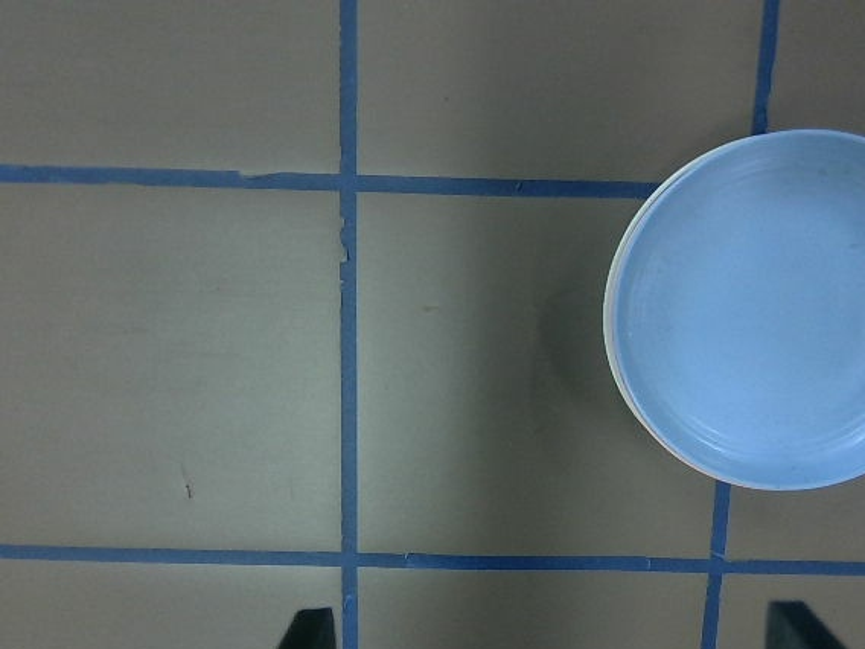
* **lateral move to align with the blue plate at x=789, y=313:** Right 0.168 metres.
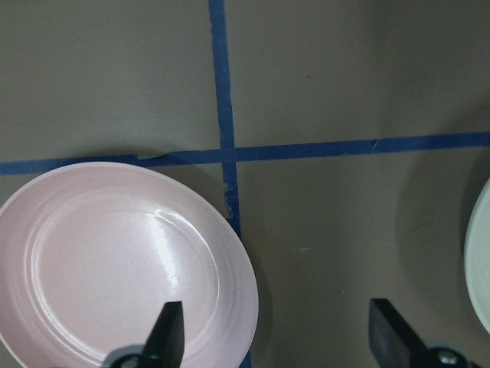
* **lateral move to align with the pink plate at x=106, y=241:** Left 0.119 metres.
